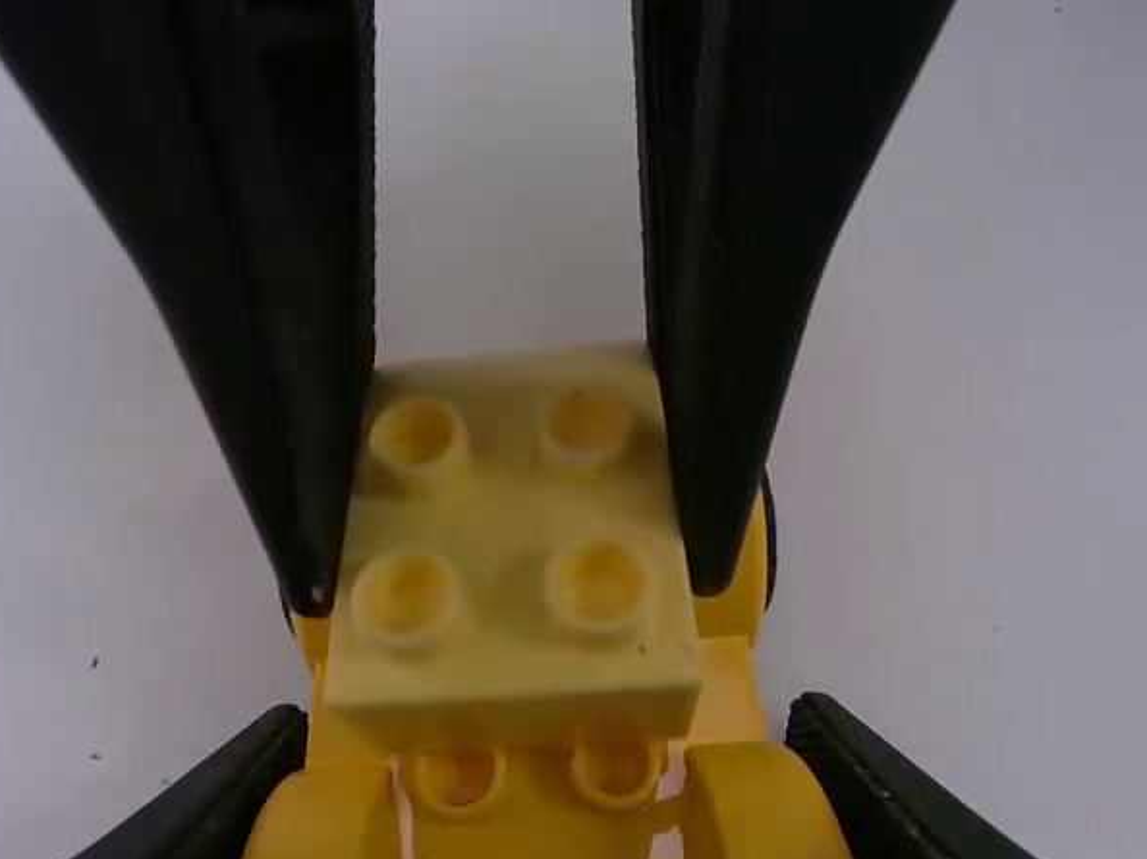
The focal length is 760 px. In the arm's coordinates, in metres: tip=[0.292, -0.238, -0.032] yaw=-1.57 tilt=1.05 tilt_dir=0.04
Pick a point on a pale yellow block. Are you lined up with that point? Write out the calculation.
Pale yellow block: pixel (501, 574)
Where the gripper would land if lowered vertically: (549, 744)
Error right in the picture ~ -0.002 m
Error up in the picture ~ 0.006 m
Picture right, in the arm's axes = (cos(yaw), sin(yaw)) = (cos(-1.57), sin(-1.57)) = (0.001, -1.000)
Picture up, in the arm's axes = (-sin(yaw), cos(yaw)) = (1.000, 0.001)
Move = error right * picture right + error up * picture up = -0.002 * (0.001, -1.000) + 0.006 * (1.000, 0.001) = (0.006, 0.002) m
Goal = tip + move = (0.292, -0.238) + (0.006, 0.002) = (0.298, -0.236) m
Length of the move = sqrt(0.006**2 + 0.002**2) = 0.006 m
Lined up (within 0.02 m)? 0.006 < 0.02, so yes
